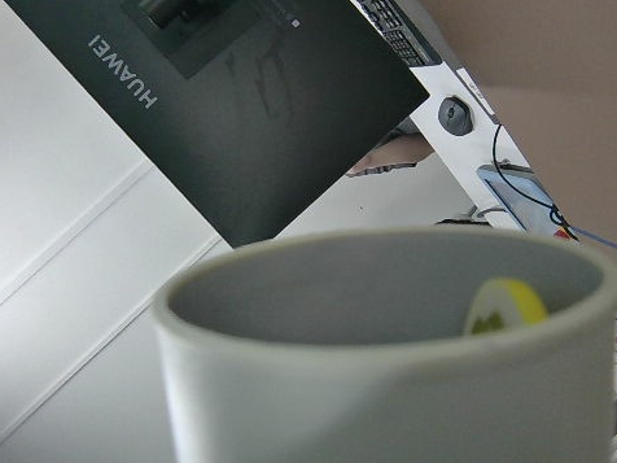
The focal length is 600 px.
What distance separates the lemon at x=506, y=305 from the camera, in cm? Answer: 12.3
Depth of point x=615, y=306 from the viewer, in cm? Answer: 9.6
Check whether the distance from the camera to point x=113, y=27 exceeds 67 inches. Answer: no
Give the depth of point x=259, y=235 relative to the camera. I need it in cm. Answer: 73.6
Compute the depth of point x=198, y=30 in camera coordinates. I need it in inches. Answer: 28.9
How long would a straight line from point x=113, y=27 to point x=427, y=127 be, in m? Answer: 0.825
